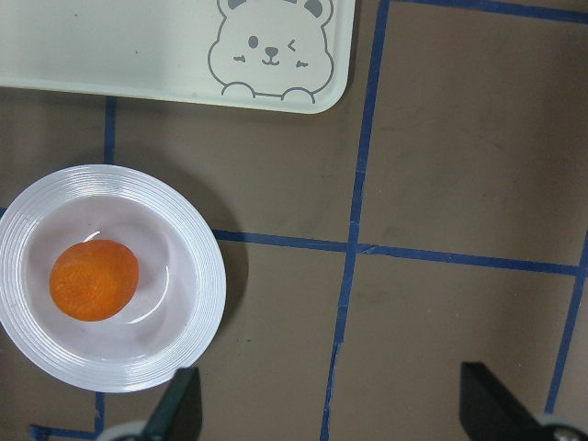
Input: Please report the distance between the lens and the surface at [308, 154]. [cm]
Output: 41.2 cm.
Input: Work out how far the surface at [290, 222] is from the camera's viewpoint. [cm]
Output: 42.4 cm.
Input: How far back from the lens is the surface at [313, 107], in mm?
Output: 402 mm.
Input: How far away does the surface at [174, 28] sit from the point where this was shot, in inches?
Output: 15.3 in.
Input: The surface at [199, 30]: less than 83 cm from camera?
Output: Yes.
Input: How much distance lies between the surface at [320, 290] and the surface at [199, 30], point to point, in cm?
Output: 27.4 cm.
